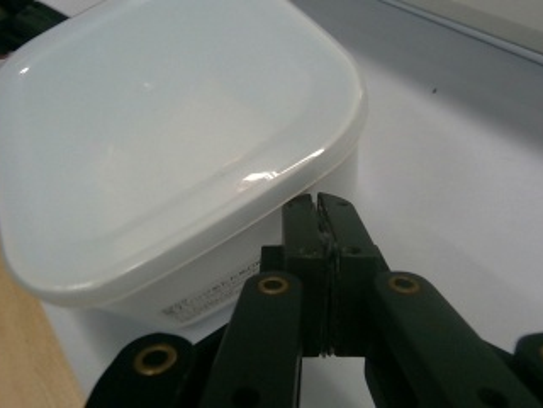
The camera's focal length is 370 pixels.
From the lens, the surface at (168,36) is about 5.0 inches away.
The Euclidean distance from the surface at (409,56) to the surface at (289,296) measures 6.7 inches.
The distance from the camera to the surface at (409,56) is 7.5 inches.
